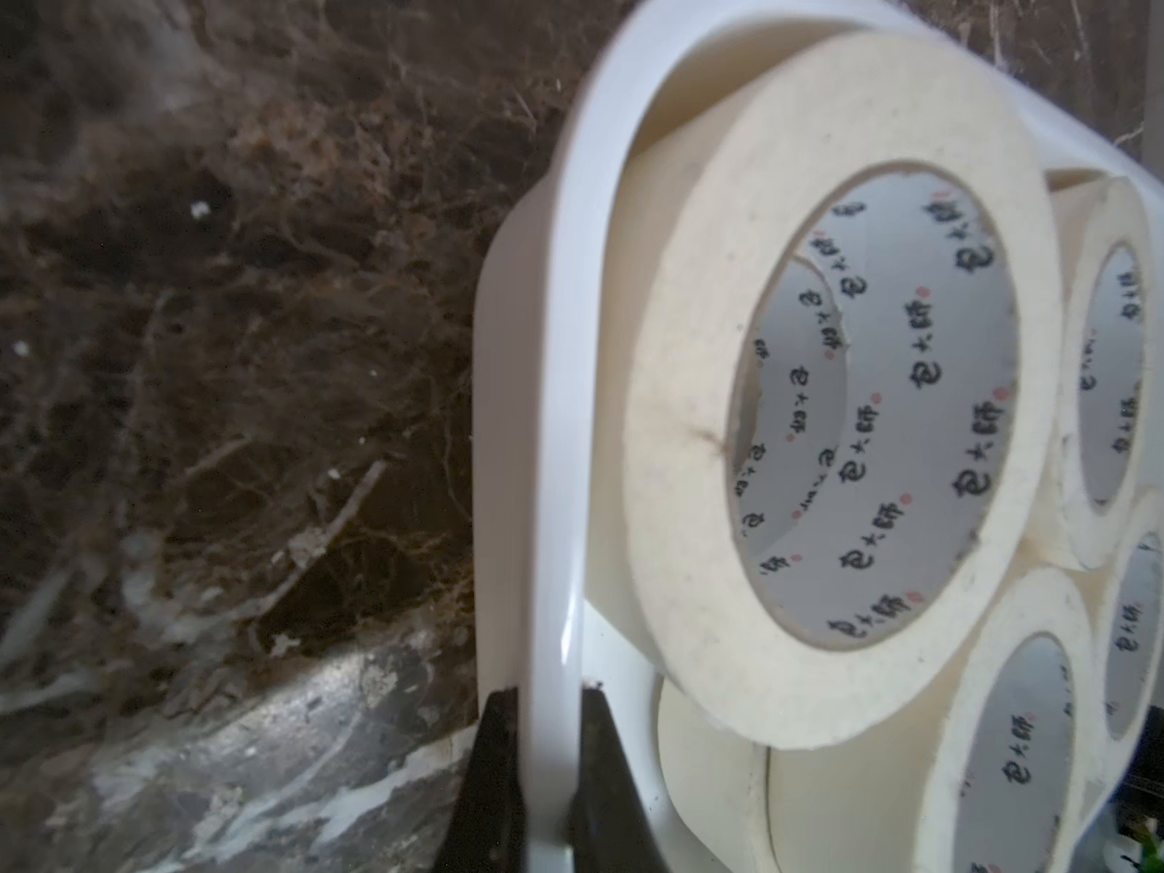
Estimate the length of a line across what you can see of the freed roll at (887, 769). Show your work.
Physical span ≈ 14.1 cm
Edge pixels: (692, 830), (1098, 705)
Span in pixels = √((1098 - 692)² + (830 - 705)²) = 425 px
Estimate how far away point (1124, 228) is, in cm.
14.1
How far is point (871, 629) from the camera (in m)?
0.10
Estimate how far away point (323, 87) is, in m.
0.11
